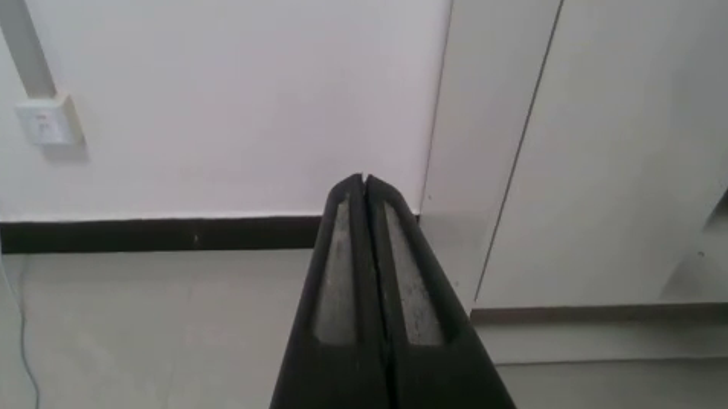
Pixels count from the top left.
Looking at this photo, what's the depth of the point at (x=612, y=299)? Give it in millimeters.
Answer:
Approximately 494 mm.
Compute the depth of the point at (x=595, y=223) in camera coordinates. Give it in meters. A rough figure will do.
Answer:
Approximately 0.42 m.
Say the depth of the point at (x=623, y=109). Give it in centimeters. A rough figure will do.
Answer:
Around 36 cm.
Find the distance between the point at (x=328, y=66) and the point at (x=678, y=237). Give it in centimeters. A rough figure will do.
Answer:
36 cm
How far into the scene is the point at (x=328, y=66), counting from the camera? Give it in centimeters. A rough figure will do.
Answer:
Roughly 50 cm from the viewpoint.
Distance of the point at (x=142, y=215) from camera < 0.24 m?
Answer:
No
